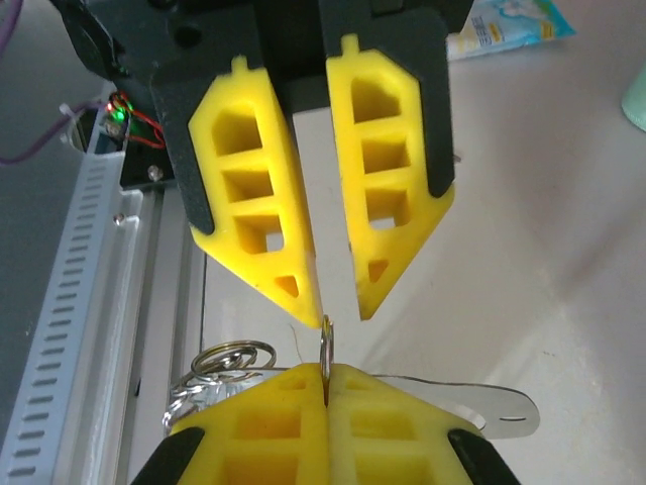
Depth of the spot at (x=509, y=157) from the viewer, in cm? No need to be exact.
~33 cm

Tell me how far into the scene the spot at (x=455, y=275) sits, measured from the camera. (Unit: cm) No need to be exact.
~28 cm

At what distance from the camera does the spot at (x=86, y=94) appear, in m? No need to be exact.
~0.44 m

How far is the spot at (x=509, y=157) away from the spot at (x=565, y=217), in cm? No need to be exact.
~7 cm

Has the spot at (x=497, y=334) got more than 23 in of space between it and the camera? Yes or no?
no

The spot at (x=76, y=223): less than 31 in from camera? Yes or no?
yes

